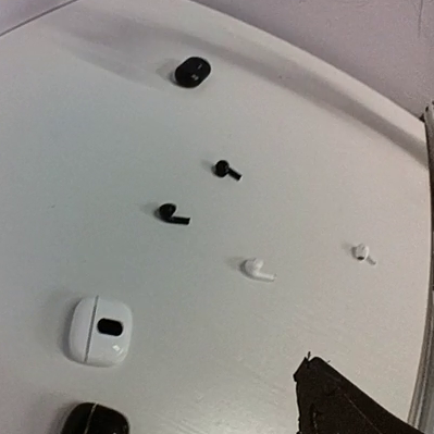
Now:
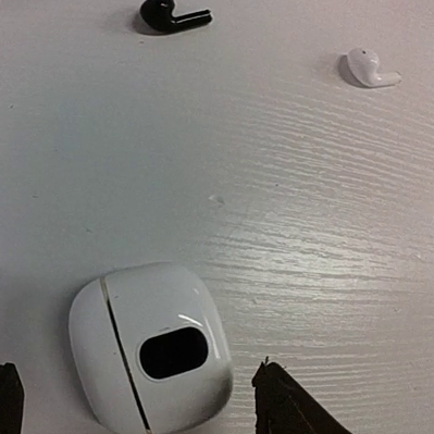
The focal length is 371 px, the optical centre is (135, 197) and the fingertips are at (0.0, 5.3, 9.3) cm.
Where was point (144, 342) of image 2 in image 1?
[101, 318]
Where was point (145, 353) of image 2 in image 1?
[100, 322]
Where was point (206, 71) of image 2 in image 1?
[173, 245]
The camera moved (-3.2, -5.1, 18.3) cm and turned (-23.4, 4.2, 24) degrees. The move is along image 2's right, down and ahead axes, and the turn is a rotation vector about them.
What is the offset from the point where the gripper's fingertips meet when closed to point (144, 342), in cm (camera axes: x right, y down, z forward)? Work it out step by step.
Match in image 1: (101, 318)
Lens distortion: small
Without the rotation = (101, 318) rotated by (23.4, -4.2, -24) degrees = (95, 175)
Disparity in y = 175 - 342 = -167 px
Pixels from centre = 175 - 197 = -22 px
Depth = (focal length * move down - pixels from centre * move ahead) / disparity = (371 * (-5.1) - (-22) * 18.3) / (-167) = (-1892.1 - (-402.6)) / (-167) = -1489.5 / (-167) = 8.9 cm
Right of the camera ≈ 0.2 cm
Down from the camera ≈ 3.7 cm
Offset = (right, down, depth) - fingertips = (0.2, 3.7, 8.9) - (0.0, 5.3, 9.3) = (0.2, -1.6, -0.4) cm
Between the fingers? maybe
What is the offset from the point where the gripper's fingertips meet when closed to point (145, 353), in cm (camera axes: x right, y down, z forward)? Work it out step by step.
Match in image 1: (100, 322)
Lens distortion: significant, but it mostly cancels in the depth
Without the rotation = (100, 322) rotated by (23.4, -4.2, -24) degrees = (96, 179)
Disparity in y = 179 - 353 = -174 px
Pixels from centre = 179 - 197 = -18 px
Depth = (focal length * move down - pixels from centre * move ahead) / disparity = (371 * (-5.1) - (-18) * 18.3) / (-174) = (-1892.1 - (-329.4)) / (-174) = -1562.7 / (-174) = 9.0 cm
Right of the camera ≈ 0.2 cm
Down from the camera ≈ 4.0 cm
Offset = (right, down, depth) - fingertips = (0.2, 4.0, 9.0) - (0.0, 5.3, 9.3) = (0.2, -1.3, -0.3) cm
Between the fingers? maybe
